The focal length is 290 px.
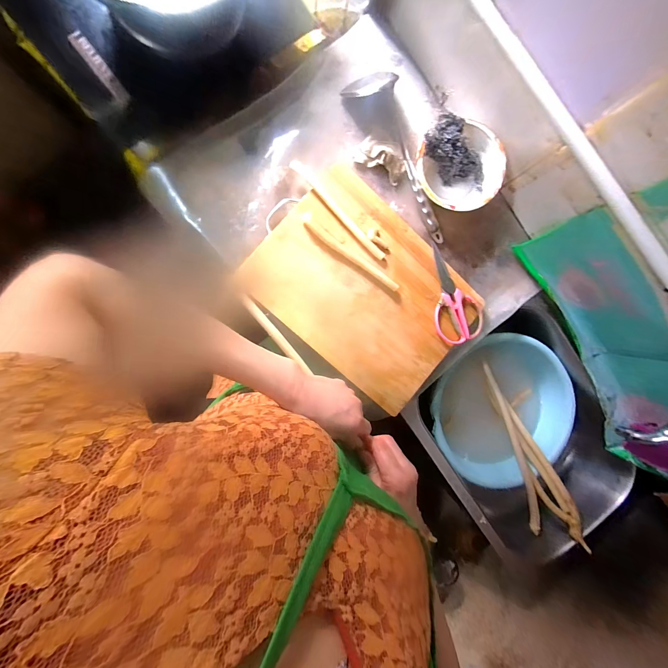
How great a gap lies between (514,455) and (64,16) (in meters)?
1.19

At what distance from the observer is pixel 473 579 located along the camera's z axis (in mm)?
774

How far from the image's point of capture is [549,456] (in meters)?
0.70

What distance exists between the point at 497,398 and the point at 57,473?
0.75 meters

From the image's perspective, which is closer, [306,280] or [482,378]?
[306,280]

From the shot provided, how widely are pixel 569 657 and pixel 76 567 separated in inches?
34.99

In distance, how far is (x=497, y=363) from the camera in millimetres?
677

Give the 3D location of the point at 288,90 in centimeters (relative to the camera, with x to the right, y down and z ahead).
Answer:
(-7.8, -42.0, 50.6)

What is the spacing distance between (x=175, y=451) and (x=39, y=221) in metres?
1.63

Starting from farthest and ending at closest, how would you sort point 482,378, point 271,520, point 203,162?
1. point 482,378
2. point 203,162
3. point 271,520

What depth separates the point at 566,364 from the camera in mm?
641

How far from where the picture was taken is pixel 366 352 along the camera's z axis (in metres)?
0.52

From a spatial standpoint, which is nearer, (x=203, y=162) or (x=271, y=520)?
(x=271, y=520)

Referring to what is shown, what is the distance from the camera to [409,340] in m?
0.54

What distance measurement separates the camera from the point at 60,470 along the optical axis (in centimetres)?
14.3

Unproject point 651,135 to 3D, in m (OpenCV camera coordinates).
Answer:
(0.380, -0.238, 0.351)

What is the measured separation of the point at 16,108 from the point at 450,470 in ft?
5.55

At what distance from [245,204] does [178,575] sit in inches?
19.83

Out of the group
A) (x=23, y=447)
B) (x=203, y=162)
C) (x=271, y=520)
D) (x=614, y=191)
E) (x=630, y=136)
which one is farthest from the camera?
(x=203, y=162)

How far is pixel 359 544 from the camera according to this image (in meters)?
0.22

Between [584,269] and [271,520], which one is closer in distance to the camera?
[271,520]

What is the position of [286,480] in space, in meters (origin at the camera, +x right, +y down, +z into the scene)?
(-0.033, 0.102, 0.206)

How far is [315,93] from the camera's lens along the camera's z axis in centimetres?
51.7
